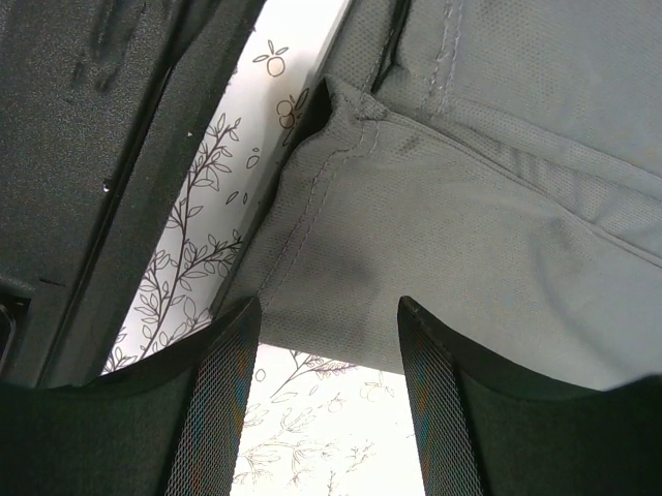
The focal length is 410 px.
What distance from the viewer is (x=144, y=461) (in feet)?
0.201

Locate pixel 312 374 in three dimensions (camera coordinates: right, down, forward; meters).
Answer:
(-0.008, 0.053, 0.178)

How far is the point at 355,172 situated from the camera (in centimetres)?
14.7

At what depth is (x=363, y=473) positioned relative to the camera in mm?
212

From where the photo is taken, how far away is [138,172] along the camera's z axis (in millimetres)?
128

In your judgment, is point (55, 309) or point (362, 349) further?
point (362, 349)

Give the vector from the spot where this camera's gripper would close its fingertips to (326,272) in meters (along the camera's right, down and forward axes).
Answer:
(-0.001, -0.011, 0.010)

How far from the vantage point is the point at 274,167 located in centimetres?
13.9

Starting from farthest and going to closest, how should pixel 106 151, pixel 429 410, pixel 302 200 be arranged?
1. pixel 302 200
2. pixel 106 151
3. pixel 429 410

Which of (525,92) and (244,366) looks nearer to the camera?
(244,366)

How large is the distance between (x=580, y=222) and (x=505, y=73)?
82 mm

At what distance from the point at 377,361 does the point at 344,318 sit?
29 millimetres

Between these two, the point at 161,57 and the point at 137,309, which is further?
the point at 137,309

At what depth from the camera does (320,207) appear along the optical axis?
0.148m

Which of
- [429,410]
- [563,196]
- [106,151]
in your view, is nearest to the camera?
[429,410]

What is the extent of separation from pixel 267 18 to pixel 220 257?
79 mm

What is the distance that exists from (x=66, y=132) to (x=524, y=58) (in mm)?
156

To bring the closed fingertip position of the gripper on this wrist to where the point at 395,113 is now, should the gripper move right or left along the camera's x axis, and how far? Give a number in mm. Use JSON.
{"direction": "right", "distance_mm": 24}

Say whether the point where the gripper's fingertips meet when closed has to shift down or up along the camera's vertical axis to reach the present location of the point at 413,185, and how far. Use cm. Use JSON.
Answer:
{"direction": "up", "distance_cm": 4.5}

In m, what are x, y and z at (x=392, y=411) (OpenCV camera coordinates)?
(0.030, 0.079, 0.200)

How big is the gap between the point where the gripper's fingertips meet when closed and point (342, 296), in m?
0.018

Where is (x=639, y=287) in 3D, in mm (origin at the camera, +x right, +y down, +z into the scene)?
(165, 19, 215)

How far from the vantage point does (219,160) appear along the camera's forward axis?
5.23 inches

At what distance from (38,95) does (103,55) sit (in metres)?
0.021

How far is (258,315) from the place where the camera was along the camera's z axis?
0.472ft

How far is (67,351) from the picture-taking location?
144 millimetres
